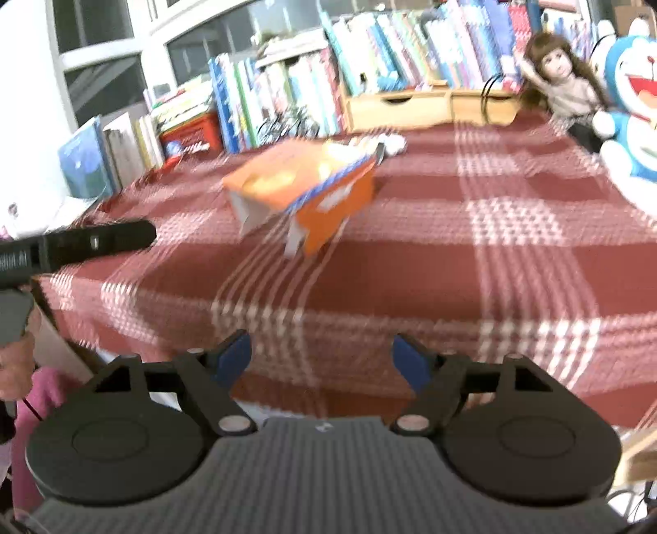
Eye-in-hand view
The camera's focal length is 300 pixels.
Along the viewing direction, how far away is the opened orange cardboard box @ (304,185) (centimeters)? Roughly 25.2 cm.
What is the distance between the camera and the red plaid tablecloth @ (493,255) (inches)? Roughly 8.4 in from the viewpoint.
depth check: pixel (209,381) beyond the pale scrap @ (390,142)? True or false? false
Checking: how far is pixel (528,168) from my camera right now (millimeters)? Its depth is about 325 mm.
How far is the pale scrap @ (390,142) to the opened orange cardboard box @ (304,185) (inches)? roughly 9.9 in
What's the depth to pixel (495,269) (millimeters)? I'd say 198 mm.
